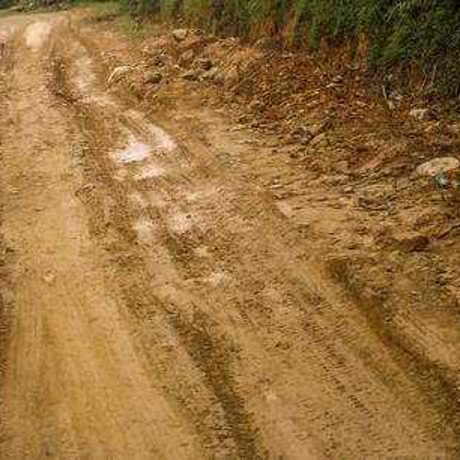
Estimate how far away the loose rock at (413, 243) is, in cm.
505.9
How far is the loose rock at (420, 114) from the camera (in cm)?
735.7
